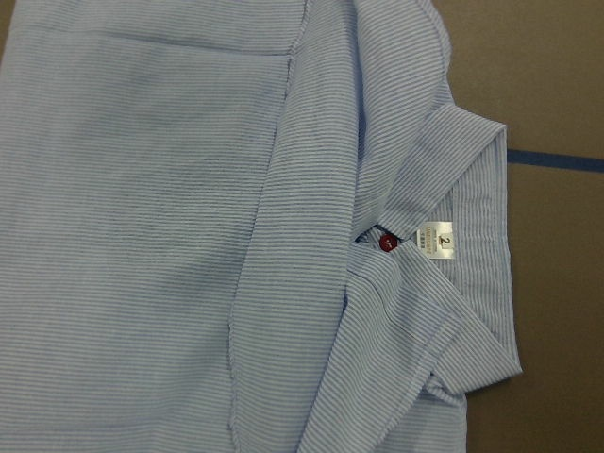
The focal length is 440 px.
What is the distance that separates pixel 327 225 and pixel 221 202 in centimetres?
7.8

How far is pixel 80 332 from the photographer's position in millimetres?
286

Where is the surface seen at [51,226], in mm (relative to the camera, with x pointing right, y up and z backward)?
(-175, -1, -303)

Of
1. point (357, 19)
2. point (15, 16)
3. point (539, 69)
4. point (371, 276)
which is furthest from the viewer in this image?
point (15, 16)

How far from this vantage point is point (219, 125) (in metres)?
0.309

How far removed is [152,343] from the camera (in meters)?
0.284

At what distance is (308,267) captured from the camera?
0.879 feet

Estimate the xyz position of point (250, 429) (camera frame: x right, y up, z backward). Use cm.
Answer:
(-3.3, -12.7, -26.9)

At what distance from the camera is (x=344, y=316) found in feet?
0.853

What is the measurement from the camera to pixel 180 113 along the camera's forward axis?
313 mm

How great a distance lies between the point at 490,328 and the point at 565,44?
0.213m

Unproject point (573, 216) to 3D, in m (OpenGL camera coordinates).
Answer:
(0.183, 0.006, -0.296)

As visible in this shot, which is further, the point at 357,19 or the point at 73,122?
the point at 73,122

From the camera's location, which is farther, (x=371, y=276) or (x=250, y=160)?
(x=250, y=160)

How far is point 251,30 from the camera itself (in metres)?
0.330

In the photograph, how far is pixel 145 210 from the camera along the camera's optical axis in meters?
0.301

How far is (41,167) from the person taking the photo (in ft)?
1.026

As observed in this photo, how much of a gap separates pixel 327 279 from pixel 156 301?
115 mm

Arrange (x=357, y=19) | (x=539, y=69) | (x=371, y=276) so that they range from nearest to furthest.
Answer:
(x=371, y=276)
(x=357, y=19)
(x=539, y=69)

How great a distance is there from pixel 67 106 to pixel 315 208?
201mm

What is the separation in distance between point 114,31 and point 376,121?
0.213 metres

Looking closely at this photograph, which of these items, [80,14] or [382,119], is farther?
[80,14]

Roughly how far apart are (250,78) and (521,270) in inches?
9.13
